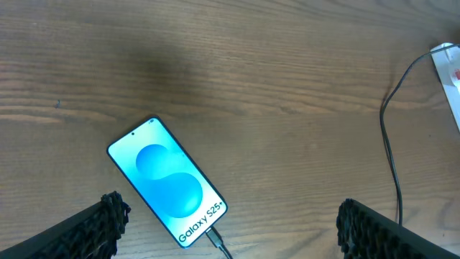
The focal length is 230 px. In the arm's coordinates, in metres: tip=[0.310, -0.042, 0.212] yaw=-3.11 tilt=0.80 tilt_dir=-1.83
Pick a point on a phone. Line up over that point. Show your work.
Phone: at (181, 196)
Spot straight below the gripper: (182, 205)
Error right in the image ~ -0.002 m
Error up in the image ~ 0.009 m
Image right, in the arm's axes = (cos(yaw), sin(yaw)) = (cos(-3.11), sin(-3.11)) = (-1.000, -0.032)
Image up, in the arm's axes = (-sin(yaw), cos(yaw)) = (0.032, -1.000)
Move = error right * image right + error up * image up = -0.002 * (-1.000, -0.032) + 0.009 * (0.032, -1.000) = (0.002, -0.009) m
Target = tip + move = (0.310, -0.042) + (0.002, -0.009) = (0.312, -0.051) m
Length of the move = sqrt(0.002**2 + (-0.009)**2) = 0.009 m
Lined up before the move (within 0.02 m)? 0.009 < 0.02, so yes
